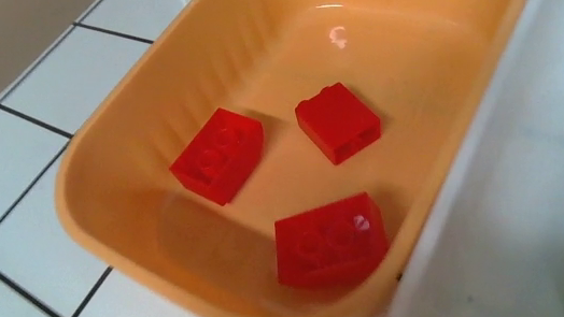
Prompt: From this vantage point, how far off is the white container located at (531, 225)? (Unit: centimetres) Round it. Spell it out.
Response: Twenty centimetres

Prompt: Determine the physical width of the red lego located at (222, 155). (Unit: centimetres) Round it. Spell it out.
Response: Five centimetres

